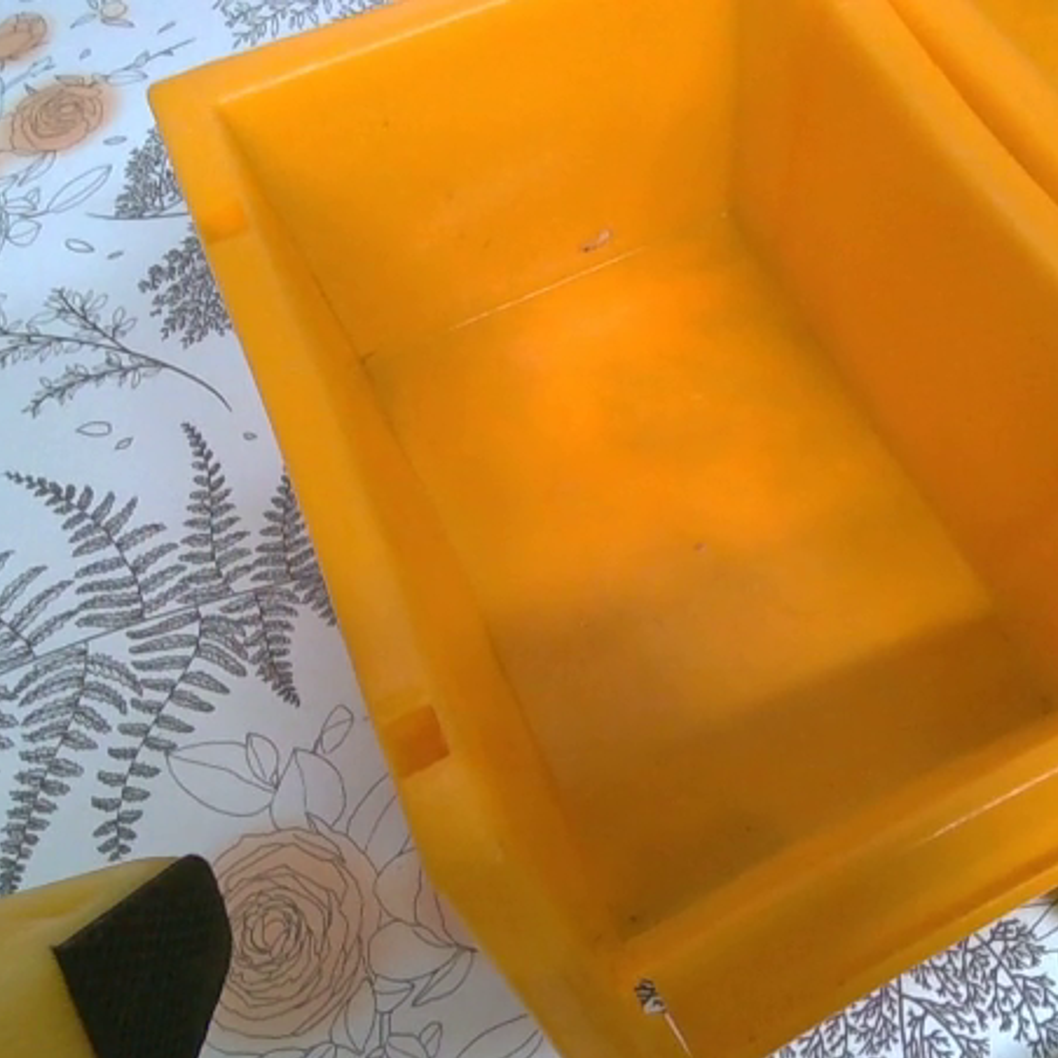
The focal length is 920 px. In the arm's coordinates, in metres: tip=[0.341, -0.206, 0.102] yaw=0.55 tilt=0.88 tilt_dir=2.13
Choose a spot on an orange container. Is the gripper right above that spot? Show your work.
Orange container: at (794, 532)
Where the gripper would land: (668, 919)
Offset right in the image ≈ 0.029 m
Offset up in the image ≈ 0.080 m
Image right, in the arm's axes = (cos(yaw), sin(yaw)) = (cos(0.55), sin(0.55)) = (0.853, 0.523)
Image up, in the arm's axes = (-sin(yaw), cos(yaw)) = (-0.523, 0.853)
Move = offset right × image right + offset up × image up = 0.029 × (0.853, 0.523) + 0.080 × (-0.523, 0.853) = (-0.017, 0.083) m
New position = tip + move = (0.341, -0.206) + (-0.017, 0.083) = (0.324, -0.123) m
Length of the move = √((-0.017)² + 0.083²) = 0.085 m
Lined up (within 0.02 m)? 0.085 ≥ 0.02, so no
